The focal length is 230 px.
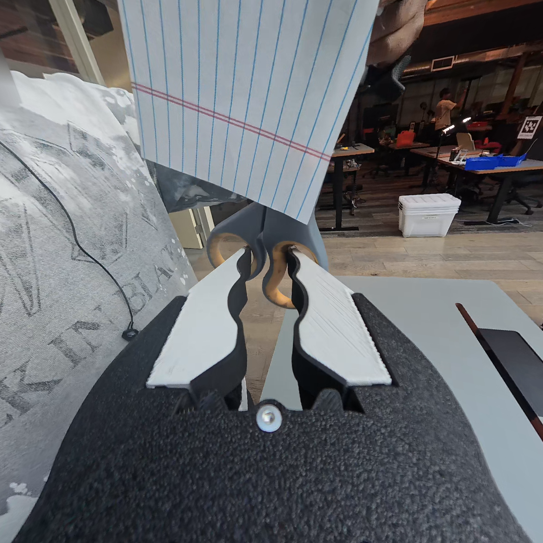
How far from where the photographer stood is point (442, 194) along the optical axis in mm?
2787

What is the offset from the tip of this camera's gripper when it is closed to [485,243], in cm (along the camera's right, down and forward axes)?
(241.1, -30.2, 241.1)

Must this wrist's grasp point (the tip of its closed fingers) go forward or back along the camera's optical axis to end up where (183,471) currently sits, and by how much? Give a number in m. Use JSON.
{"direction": "back", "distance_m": 0.109}

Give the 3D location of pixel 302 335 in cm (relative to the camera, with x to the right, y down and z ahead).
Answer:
(1.0, 2.2, 7.7)

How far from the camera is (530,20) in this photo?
13.607 ft

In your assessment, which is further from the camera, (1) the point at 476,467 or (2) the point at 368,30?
(2) the point at 368,30

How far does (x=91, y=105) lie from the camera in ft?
0.845

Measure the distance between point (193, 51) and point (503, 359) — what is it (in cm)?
87.6

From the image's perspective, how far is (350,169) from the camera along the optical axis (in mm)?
3955

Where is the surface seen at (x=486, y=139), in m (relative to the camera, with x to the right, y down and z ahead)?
(3.627, -2.235, 3.852)

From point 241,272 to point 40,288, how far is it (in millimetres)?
158

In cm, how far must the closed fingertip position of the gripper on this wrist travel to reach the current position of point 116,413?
11.5

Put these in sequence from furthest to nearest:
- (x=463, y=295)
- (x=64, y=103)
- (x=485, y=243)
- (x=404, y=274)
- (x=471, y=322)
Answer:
(x=485, y=243) > (x=404, y=274) > (x=463, y=295) > (x=471, y=322) > (x=64, y=103)

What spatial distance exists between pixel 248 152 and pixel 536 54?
8.166 meters

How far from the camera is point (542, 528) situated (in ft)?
1.170

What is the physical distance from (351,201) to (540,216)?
244.4cm

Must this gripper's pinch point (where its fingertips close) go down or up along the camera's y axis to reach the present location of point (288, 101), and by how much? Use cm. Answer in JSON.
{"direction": "up", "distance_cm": 5.5}

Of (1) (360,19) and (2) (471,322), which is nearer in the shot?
(1) (360,19)

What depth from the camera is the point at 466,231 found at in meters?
2.858

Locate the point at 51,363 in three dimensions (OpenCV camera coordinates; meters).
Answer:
(-0.155, 0.065, 0.160)

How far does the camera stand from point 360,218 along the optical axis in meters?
3.675

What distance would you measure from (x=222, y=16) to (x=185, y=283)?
0.272 meters

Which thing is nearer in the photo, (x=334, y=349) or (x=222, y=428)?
(x=222, y=428)

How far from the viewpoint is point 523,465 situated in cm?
42.0

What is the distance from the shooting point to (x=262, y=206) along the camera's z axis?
0.129 metres

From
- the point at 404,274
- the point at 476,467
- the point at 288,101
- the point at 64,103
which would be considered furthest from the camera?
the point at 404,274

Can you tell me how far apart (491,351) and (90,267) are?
0.905 meters
